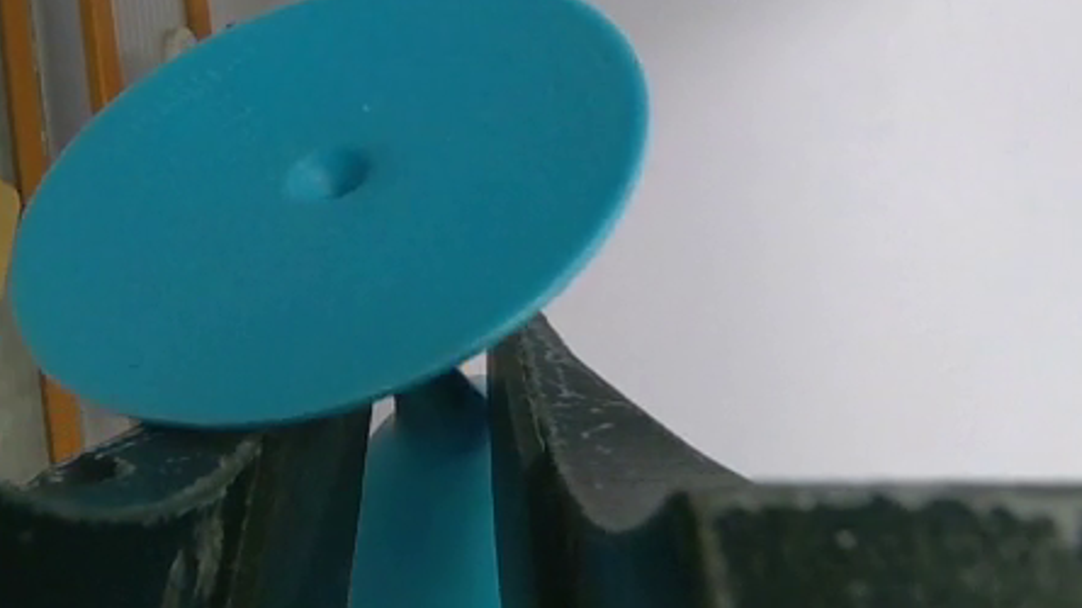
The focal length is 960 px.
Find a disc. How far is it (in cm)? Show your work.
Pixel: (353, 190)
Endpoints: (17, 318), (643, 89)
Size in the image = √((643 - 17)² + (318 - 89)²) = 667 px
Real size ≈ 7.2 cm
Distance from the camera = focal length × real size / size in the image = 960 × 7.2 / 667 = 10.4 cm
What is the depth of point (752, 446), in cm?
69.1
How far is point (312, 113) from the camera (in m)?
0.113
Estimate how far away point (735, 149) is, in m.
0.688
